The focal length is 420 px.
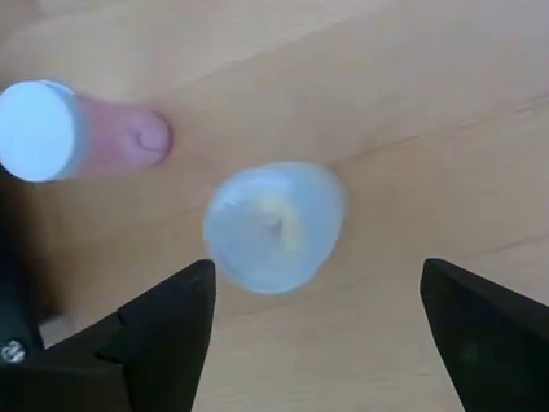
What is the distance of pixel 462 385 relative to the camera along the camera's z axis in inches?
3.33

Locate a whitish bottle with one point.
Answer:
(273, 224)

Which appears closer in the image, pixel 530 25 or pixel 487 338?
pixel 487 338

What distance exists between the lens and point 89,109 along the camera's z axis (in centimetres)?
12.0

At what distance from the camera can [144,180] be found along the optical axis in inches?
6.93

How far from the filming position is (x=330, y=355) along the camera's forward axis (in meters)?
0.17

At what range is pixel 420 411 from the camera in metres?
0.16

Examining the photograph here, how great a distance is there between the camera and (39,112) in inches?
4.40

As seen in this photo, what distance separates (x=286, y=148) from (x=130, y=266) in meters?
0.09

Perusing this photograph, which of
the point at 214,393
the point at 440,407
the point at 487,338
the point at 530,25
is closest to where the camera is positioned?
the point at 487,338

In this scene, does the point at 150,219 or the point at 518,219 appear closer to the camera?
the point at 518,219

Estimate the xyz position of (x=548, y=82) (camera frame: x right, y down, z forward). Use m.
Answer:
(0.092, -0.041, 0.139)

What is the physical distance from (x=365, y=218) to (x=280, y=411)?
3.49 inches

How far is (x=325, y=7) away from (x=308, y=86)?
0.03 meters

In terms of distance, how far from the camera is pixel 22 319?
17.0 centimetres

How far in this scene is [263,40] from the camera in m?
0.16

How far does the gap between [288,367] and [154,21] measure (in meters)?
0.15

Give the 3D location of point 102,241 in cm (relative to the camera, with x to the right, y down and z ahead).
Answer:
(-7.5, 1.6, 18.4)
